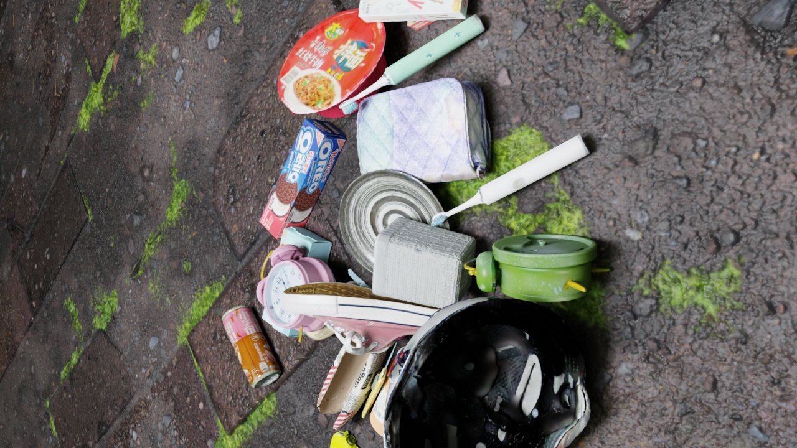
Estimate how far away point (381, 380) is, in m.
0.799
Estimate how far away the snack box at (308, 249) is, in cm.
97.0
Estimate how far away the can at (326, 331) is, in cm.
90.5
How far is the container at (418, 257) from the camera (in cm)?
75.8
